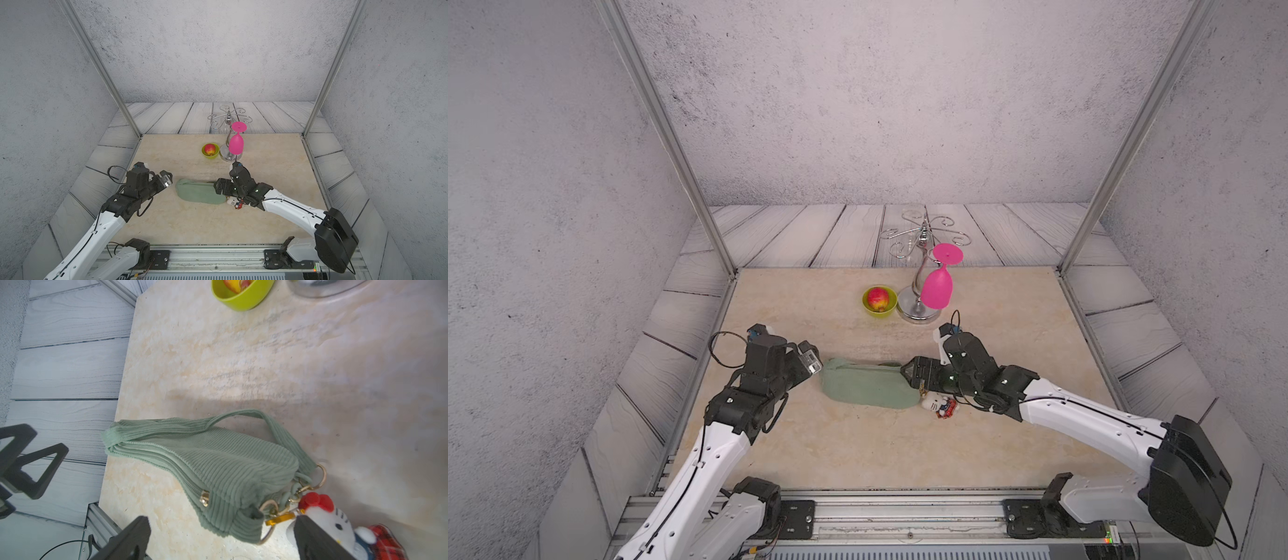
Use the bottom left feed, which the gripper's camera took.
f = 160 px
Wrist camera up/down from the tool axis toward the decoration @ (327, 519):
down
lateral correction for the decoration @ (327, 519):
9.6 cm to the right
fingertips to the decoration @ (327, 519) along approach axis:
3.1 cm
